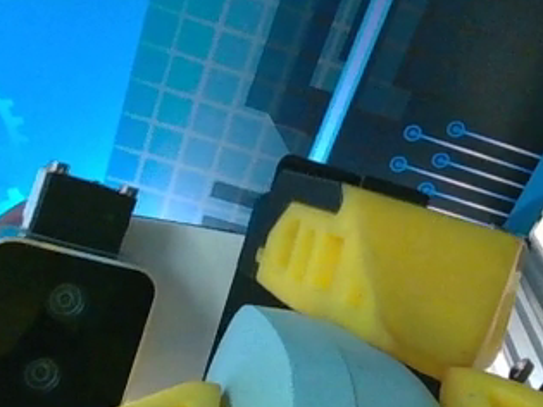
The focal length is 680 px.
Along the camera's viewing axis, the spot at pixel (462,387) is nine centimetres out.
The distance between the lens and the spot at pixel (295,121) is sixty-six centimetres.
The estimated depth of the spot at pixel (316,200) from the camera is fourteen centimetres.
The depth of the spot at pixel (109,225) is eighteen centimetres.
